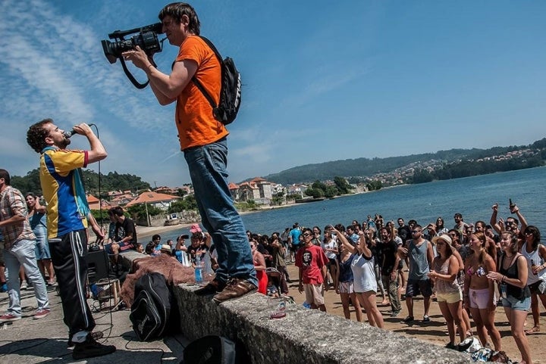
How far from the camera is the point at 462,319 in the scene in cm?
675

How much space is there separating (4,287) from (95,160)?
21.6 feet

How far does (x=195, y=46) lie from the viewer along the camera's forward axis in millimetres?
2721

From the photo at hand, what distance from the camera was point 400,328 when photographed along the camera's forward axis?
8641mm

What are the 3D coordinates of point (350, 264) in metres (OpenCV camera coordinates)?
(1.59, 1.69, 8.20)

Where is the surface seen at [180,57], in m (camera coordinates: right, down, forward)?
(-0.61, -0.83, 2.67)

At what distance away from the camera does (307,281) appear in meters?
8.85

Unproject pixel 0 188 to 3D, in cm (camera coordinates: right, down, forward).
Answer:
(-315, 8, 464)

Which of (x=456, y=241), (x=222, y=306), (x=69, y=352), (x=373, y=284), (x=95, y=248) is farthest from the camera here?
(x=456, y=241)

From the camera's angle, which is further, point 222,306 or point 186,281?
point 186,281

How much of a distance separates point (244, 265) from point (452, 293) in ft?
17.1

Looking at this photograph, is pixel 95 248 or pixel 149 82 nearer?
pixel 149 82

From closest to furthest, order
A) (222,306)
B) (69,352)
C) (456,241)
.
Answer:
(222,306) → (69,352) → (456,241)

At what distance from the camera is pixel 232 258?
280cm

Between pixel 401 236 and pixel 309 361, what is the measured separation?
540 inches

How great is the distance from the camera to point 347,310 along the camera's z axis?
8.61 m

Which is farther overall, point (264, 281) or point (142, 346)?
point (264, 281)

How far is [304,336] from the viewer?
1820 millimetres

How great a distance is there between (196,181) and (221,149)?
0.28 metres

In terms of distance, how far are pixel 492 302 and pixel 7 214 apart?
6.74m

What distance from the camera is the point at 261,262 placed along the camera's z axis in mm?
7074

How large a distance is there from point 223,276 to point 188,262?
9.56 m

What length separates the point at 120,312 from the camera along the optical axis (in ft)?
15.4
